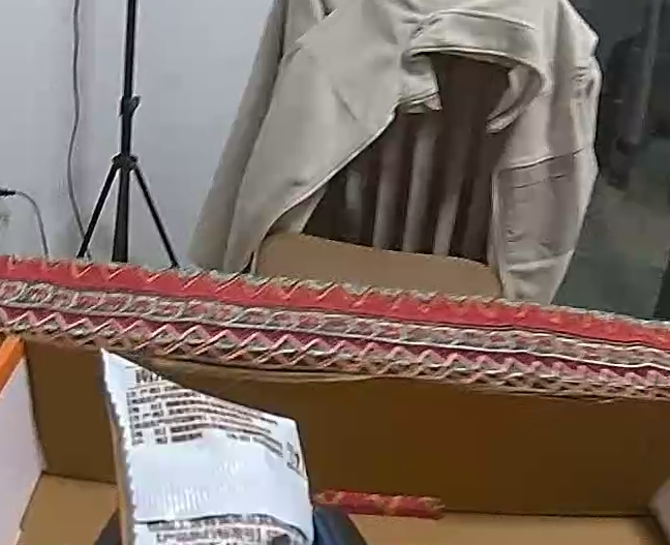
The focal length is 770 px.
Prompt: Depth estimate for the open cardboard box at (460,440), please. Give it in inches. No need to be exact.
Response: ~12 inches.

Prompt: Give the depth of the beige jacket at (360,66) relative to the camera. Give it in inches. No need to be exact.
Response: ~43 inches.

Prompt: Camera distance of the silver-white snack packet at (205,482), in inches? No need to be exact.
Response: ~5 inches.

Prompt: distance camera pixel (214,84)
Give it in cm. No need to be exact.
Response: ~164 centimeters.

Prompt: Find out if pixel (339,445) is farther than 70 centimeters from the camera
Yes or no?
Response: No.

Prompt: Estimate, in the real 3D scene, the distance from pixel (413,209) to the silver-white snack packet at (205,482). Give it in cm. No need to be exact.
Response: ~110 centimeters.

